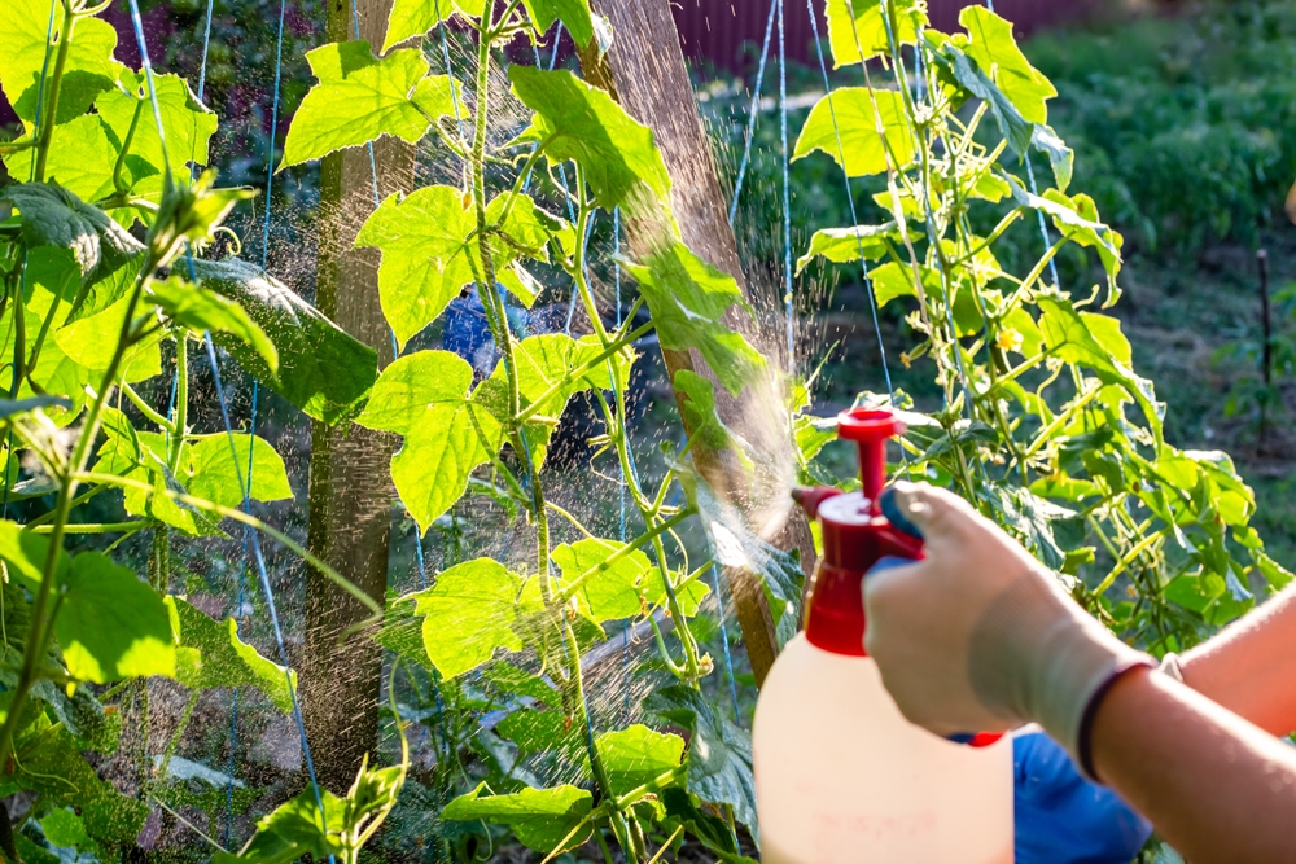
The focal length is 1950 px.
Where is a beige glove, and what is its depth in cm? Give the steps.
Pixel: (984, 632)
Edge pixels: (885, 508), (1087, 720)
Apparent size = sqrt((1087 - 885)**2 + (720 - 508)**2) = 293 px
Actual size ~ 12.9 cm
Distance from the camera = focal length * actual size / apparent size = 1950 * 12.9 / 293 = 85.9 cm
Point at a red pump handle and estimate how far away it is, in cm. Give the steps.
Pixel: (870, 446)
Edge pixels: (866, 408), (878, 514)
Apparent size = sqrt((878 - 866)**2 + (514 - 408)**2) = 107 px
Actual size ~ 4.9 cm
Distance from the camera = focal length * actual size / apparent size = 1950 * 4.9 / 107 = 89.3 cm
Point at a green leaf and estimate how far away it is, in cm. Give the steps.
Pixel: (297, 343)
Edge pixels: (195, 261), (360, 406)
Apparent size = sqrt((360 - 195)**2 + (406 - 261)**2) = 220 px
Actual size ~ 12.5 cm
Distance from the camera = focal length * actual size / apparent size = 1950 * 12.5 / 220 = 110.8 cm
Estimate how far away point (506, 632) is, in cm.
122.1
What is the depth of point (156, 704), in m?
1.38
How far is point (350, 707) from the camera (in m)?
1.43
